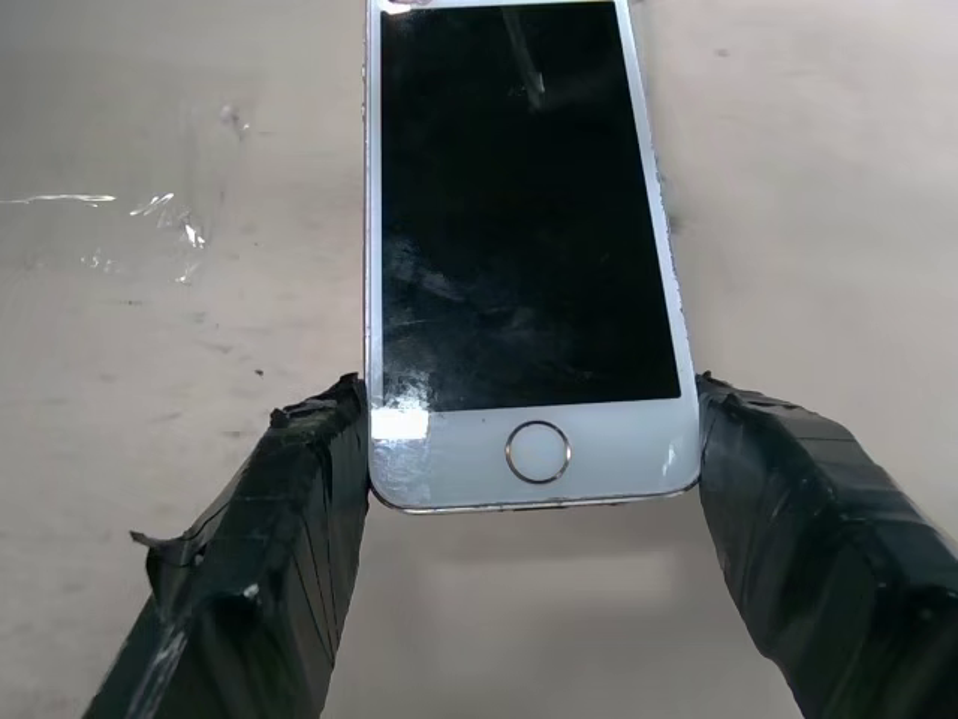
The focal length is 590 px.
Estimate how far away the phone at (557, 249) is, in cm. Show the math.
Actual span ≈ 5.4 cm
Opposite edges: (365, 257), (667, 245)
Apparent span = sqrt((667 - 365)^2 + (257 - 245)^2) = 302 px
Depth = focal length * actual span / apparent span = 590 * 5.4 / 302 = 10.5 cm
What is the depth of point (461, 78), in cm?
11.4
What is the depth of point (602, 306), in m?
0.101
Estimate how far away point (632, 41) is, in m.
0.118
